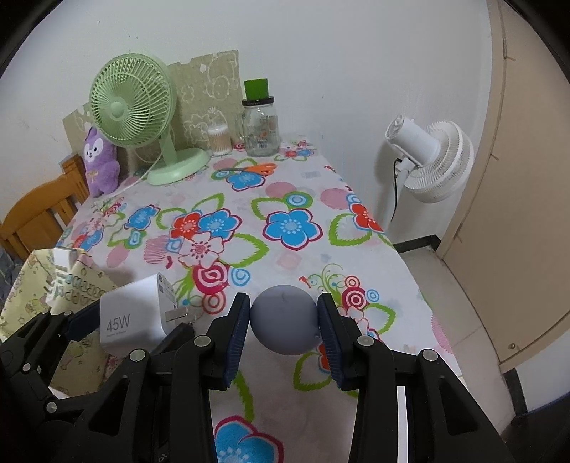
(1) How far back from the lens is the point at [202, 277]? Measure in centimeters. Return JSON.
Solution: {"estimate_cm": 25}
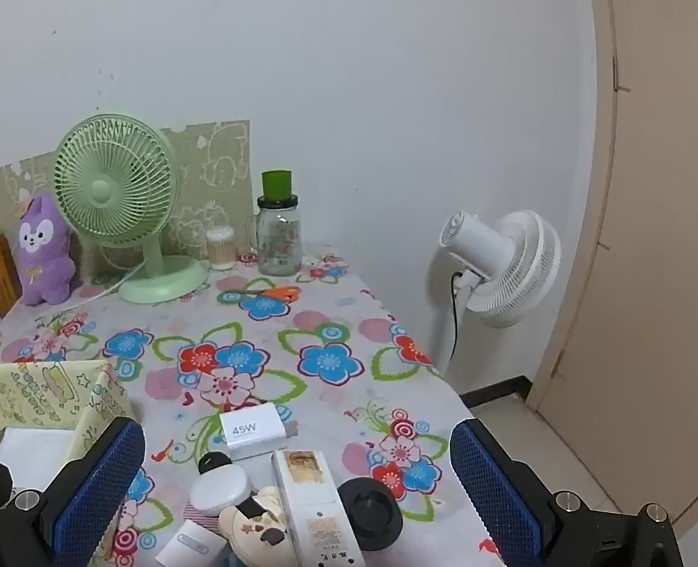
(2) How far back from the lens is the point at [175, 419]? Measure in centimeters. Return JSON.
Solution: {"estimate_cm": 34}
